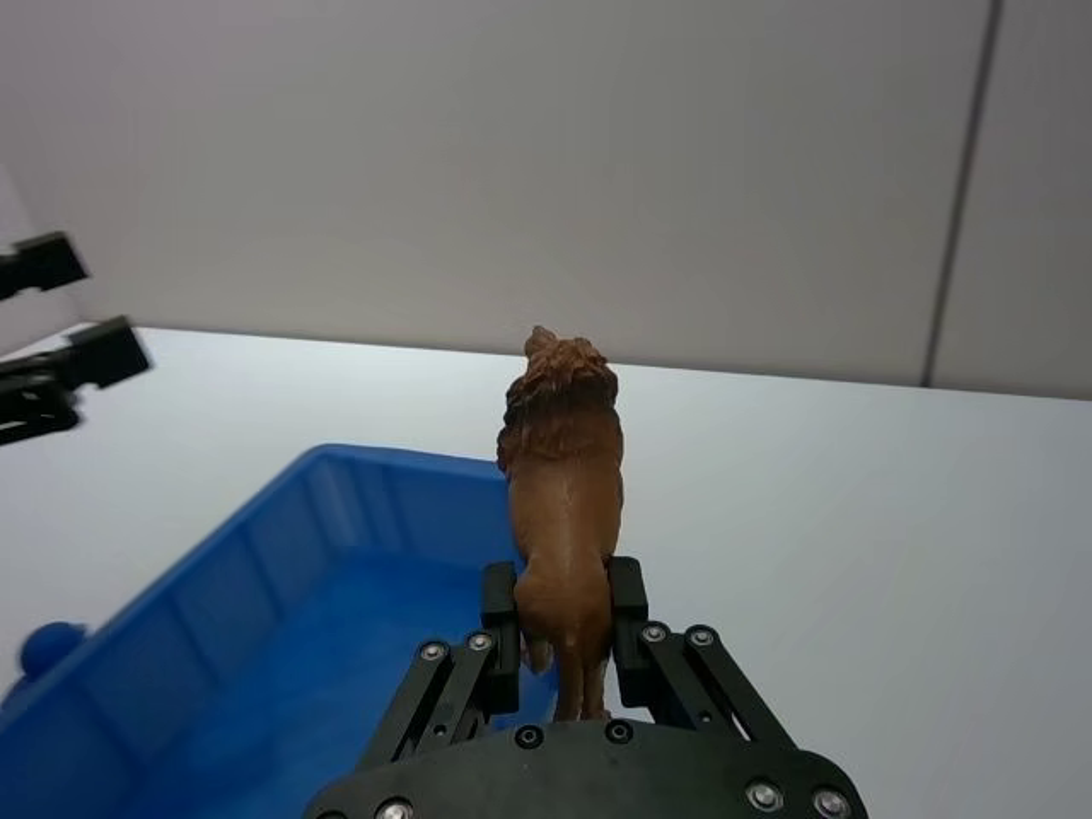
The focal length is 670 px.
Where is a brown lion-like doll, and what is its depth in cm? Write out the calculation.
Position in the image: (565, 459)
Opposite edges: (554, 660), (563, 338)
Size in pixels = sqrt((563 - 554)**2 + (660 - 338)**2) = 322 px
Actual size ~ 8.0 cm
Distance from the camera = focal length * actual size / size in pixels = 670 * 8.0 / 322 = 16.6 cm
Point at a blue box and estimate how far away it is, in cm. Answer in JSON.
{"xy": [256, 565], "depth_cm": 34.5}
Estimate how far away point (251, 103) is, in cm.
59.3
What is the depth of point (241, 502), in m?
0.476
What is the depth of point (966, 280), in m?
0.452
